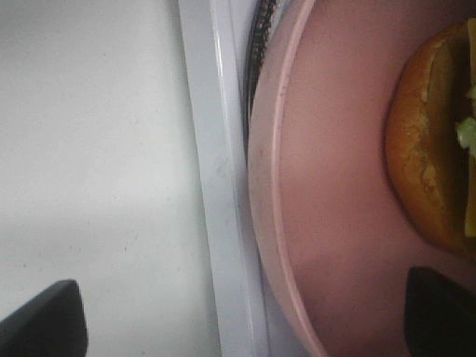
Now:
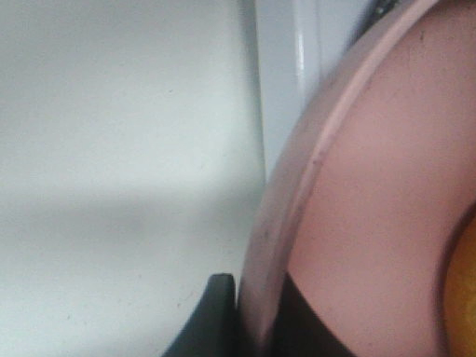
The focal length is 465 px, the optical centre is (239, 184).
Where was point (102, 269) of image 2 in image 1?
[48, 221]
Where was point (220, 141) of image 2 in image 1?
[145, 99]
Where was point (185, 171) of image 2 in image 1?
[117, 128]
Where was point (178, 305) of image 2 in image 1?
[123, 249]
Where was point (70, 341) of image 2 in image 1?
[25, 289]
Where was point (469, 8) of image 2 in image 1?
out of view
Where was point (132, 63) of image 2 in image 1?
[56, 31]
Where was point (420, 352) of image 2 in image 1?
[330, 251]
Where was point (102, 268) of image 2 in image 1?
[49, 220]
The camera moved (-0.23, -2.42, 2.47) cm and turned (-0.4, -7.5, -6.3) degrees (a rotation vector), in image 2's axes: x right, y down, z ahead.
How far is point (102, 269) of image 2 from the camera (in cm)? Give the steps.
Same point in image 1: (48, 221)
Lens distortion: small
With the camera's turn undone = (48, 221) rotated by (0.4, 7.5, 6.3) degrees = (113, 199)
Shift in y = 199 - 269 = -70 px
Pixels from centre = 199 - 184 = 15 px
Depth = (focal length * move down - pixels from centre * move ahead) / shift = (465 * (-2.42) - 15 * 2.47) / (-70) = (-1125.3 - 37.05) / (-70) = -1162.35 / (-70) = 16.6 cm
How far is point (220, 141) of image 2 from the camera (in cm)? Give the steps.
Same point in image 1: (145, 99)
Lens distortion: small
With the camera's turn undone = (145, 99) rotated by (0.4, 7.5, 6.3) degrees = (217, 91)
Shift in y = 91 - 141 = -50 px
Pixels from centre = 91 - 184 = -93 px
Depth = (focal length * move down - pixels from centre * move ahead) / shift = (465 * (-2.42) - (-93) * 2.47) / (-50) = (-1125.3 - (-229.71)) / (-50) = -895.59 / (-50) = 17.9 cm
